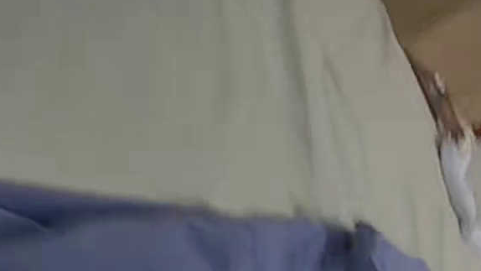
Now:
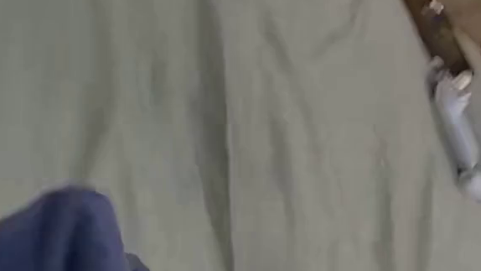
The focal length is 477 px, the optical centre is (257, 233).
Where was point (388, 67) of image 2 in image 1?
[407, 120]
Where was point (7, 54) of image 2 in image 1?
[166, 17]
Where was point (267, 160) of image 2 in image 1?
[333, 158]
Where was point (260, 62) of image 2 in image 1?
[325, 85]
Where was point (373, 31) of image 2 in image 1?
[396, 89]
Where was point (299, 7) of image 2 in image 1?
[347, 54]
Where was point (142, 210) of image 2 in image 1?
[256, 161]
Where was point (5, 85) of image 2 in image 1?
[166, 38]
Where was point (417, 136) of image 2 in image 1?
[429, 181]
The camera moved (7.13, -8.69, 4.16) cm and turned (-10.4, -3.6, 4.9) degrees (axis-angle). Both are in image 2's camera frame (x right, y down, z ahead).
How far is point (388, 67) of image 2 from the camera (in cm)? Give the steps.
In image 1: (407, 120)
Lens distortion: too large to triangulate
Estimated depth: about 52.9 cm
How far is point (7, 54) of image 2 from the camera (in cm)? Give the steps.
In image 1: (166, 17)
Lens distortion: too large to triangulate
Estimated depth: about 20.5 cm
